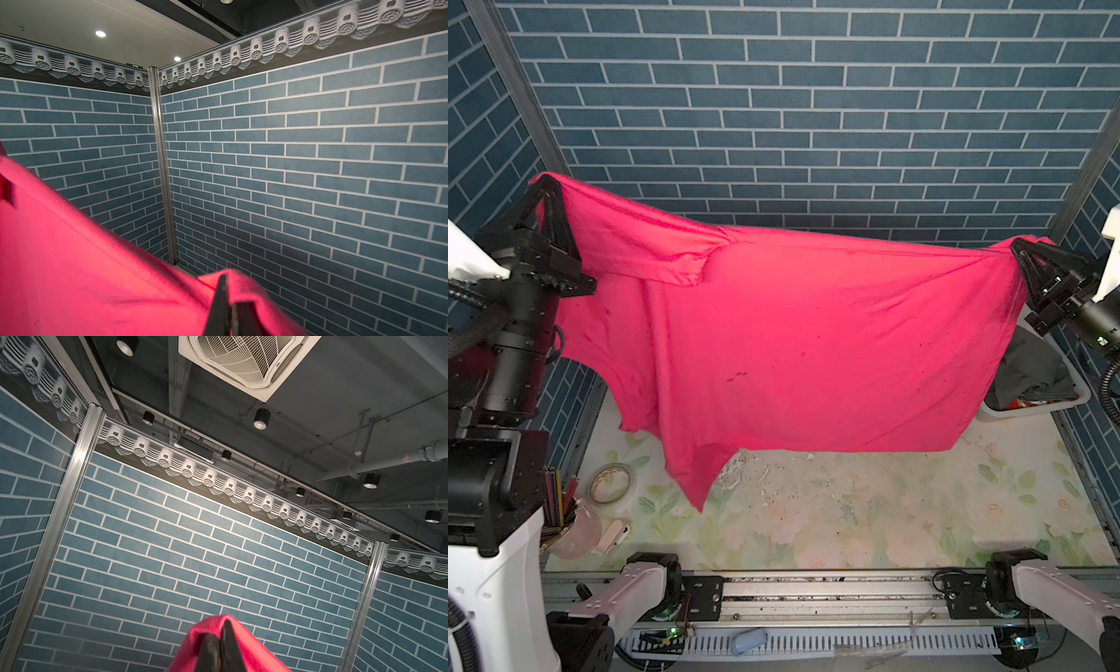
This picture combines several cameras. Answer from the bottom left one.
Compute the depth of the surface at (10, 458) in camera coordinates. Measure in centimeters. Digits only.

32.8

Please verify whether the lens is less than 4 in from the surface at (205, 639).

Yes.

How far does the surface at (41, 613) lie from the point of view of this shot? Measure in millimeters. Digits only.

508

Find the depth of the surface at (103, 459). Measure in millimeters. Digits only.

561

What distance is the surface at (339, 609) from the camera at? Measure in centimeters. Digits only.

81.9

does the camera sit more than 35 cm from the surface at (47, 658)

Yes.

